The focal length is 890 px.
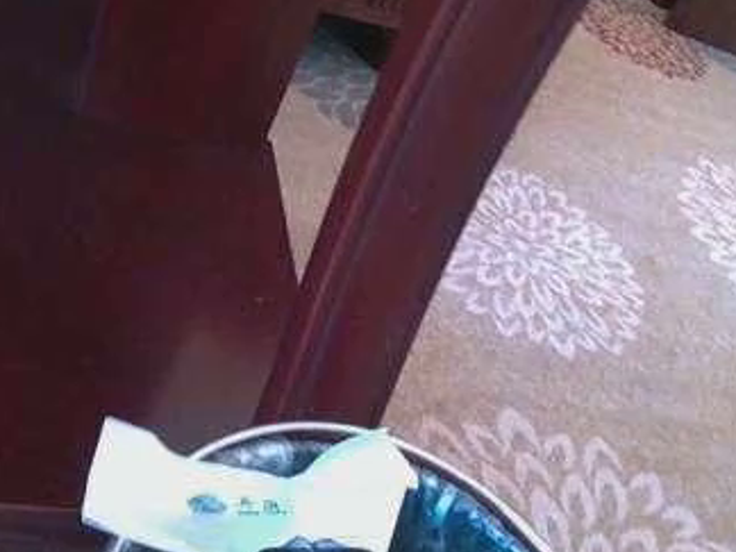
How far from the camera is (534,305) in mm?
1007

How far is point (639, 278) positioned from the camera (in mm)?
1135

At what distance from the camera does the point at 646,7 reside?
188.8 cm

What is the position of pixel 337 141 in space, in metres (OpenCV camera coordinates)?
(-0.039, -0.159, 1.087)

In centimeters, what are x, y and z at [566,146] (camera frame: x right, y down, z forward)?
(27.6, -18.0, 130.9)

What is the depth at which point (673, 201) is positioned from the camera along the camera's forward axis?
1319mm

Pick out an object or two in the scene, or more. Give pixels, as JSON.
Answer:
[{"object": "thin white paper scrap", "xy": [196, 498]}]

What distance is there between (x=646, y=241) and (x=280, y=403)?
2.621 feet

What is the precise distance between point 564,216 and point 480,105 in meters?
0.742

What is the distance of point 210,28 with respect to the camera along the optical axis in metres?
0.771

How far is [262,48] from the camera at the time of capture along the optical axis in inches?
31.24

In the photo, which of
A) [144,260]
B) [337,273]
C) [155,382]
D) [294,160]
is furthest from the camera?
[294,160]

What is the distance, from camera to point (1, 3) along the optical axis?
72.9 cm

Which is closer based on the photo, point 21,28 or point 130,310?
point 130,310

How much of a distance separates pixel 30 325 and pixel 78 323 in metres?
0.035

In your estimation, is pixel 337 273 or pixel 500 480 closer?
pixel 337 273

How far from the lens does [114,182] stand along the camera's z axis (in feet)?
2.460

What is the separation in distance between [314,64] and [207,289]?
22.21 inches
